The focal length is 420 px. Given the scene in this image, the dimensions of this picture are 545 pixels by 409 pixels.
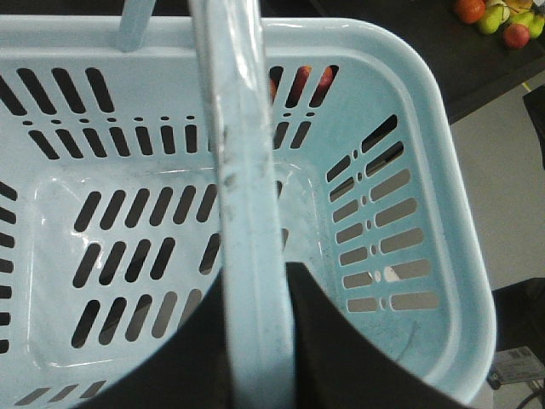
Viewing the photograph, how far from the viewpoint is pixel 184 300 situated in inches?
12.52

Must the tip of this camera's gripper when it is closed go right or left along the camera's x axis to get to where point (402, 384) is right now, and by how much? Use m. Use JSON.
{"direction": "right", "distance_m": 0.021}

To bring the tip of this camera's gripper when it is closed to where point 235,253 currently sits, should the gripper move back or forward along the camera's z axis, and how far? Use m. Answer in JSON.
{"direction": "back", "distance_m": 0.037}

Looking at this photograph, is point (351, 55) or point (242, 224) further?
point (351, 55)

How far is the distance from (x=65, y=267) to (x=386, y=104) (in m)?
0.245

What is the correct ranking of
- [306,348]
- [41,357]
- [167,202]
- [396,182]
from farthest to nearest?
1. [167,202]
2. [41,357]
3. [396,182]
4. [306,348]

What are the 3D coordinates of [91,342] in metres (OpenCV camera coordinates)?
(-0.116, 0.107, 0.298)

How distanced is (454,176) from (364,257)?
10.0 cm

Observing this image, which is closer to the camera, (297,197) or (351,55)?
(351,55)

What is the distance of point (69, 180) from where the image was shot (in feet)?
1.070

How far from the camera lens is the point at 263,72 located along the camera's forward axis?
0.307ft

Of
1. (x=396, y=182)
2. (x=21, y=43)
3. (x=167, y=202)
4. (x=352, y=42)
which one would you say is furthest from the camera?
(x=167, y=202)

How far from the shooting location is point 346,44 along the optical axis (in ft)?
0.763

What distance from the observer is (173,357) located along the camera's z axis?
7.4 cm

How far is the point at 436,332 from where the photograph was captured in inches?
8.32

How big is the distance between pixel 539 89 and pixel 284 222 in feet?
0.926

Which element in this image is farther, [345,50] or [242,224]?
[345,50]

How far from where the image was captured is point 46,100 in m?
0.250

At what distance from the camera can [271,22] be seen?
0.218 metres

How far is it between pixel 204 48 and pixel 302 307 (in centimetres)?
5.9

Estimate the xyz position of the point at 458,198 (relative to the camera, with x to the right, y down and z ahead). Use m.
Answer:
(0.098, 0.005, 0.210)

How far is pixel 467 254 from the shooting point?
20.4cm

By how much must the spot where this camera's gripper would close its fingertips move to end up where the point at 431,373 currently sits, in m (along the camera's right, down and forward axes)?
(0.078, 0.055, 0.077)

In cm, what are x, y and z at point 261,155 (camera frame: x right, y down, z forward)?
(0.0, -0.7, 8.9)

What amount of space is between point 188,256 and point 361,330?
0.136m

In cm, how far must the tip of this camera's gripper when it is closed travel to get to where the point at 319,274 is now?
22.0

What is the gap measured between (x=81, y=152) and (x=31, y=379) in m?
0.154
